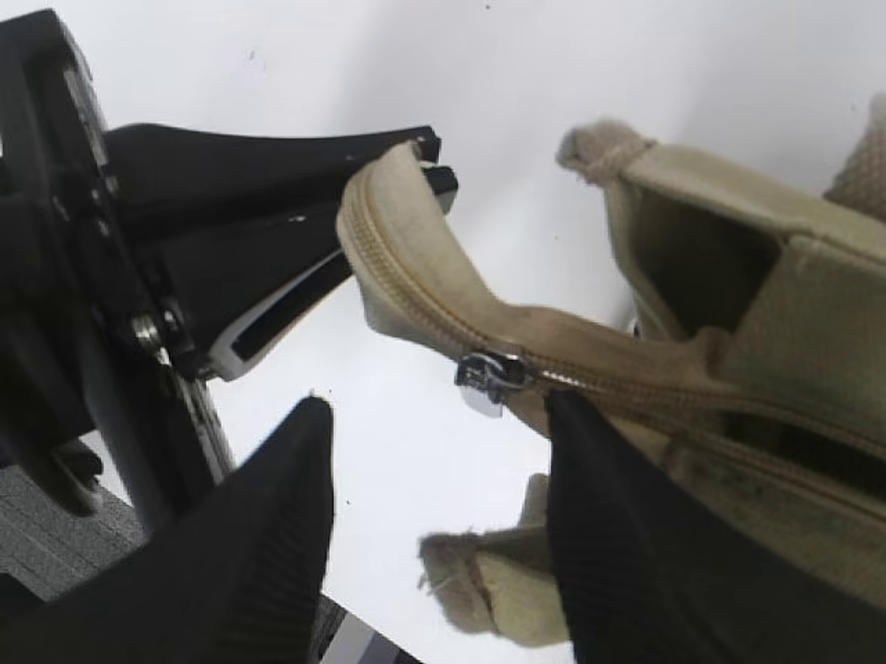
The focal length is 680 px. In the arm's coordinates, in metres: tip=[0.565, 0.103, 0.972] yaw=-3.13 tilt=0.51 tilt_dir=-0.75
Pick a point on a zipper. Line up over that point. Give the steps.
Zipper: pixel (417, 296)
Where the gripper would land: (593, 328)
Error right in the picture ≈ -0.004 m
Error up in the picture ≈ 0.027 m
Picture right, in the arm's axes = (cos(yaw), sin(yaw)) = (cos(-3.13), sin(-3.13)) = (-1.000, -0.012)
Picture up, in the arm's axes = (-sin(yaw), cos(yaw)) = (0.012, -1.000)
Move = error right × picture right + error up × picture up = -0.004 × (-1.000, -0.012) + 0.027 × (0.012, -1.000) = (0.004, -0.027) m
Goal = tip + move = (0.565, 0.103) + (0.004, -0.027) = (0.569, 0.076) m
Distance to move = √(0.004² + (-0.027)²) = 0.027 m
Lined up to begin with (within 0.02 m)? 0.027 ≥ 0.02, so no
